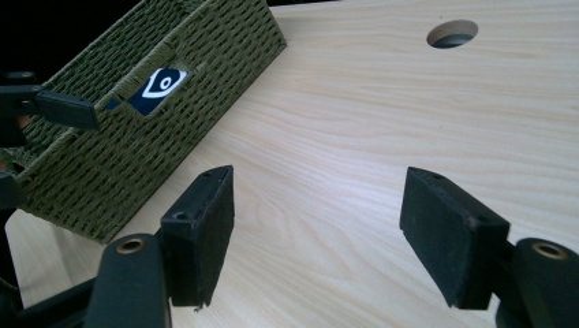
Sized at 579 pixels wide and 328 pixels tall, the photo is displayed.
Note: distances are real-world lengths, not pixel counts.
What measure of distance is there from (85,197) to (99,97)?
0.277m

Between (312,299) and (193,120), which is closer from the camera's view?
(312,299)

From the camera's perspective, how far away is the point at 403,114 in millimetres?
287

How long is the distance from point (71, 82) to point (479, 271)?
61.3 centimetres

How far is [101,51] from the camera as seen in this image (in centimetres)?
51.1

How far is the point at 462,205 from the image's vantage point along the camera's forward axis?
0.070 m

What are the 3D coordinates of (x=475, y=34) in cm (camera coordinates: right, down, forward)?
(20.0, -13.8, 31.6)

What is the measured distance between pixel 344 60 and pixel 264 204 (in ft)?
0.697

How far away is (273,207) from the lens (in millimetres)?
289

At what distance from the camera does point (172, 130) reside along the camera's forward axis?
377 mm

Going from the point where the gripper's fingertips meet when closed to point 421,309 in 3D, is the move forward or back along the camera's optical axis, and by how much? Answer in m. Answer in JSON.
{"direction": "forward", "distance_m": 0.077}

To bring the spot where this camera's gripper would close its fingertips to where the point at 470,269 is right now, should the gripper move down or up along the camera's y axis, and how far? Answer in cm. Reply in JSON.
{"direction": "down", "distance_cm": 1.8}

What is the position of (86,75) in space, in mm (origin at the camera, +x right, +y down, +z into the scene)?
(-348, -151, 506)

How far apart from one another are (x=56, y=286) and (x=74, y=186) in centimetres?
14.2

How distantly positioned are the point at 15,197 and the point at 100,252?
0.233m

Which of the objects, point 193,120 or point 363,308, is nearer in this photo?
point 363,308

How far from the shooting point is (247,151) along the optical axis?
0.355 metres

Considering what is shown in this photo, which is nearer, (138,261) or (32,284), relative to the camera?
(138,261)

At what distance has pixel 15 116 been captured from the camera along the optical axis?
22.0cm

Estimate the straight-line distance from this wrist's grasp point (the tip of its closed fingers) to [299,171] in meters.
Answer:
0.189

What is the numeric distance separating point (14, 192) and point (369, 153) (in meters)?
0.254

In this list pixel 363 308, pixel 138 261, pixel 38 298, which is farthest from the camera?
pixel 38 298

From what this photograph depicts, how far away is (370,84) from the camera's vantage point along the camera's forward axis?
331mm

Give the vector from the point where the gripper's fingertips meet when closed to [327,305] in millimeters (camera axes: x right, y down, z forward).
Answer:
(19, 97, 103)

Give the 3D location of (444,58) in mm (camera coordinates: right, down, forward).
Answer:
(162, -110, 307)

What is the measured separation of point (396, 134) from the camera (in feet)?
0.909

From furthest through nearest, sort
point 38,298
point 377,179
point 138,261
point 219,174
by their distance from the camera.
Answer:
point 38,298 → point 377,179 → point 219,174 → point 138,261
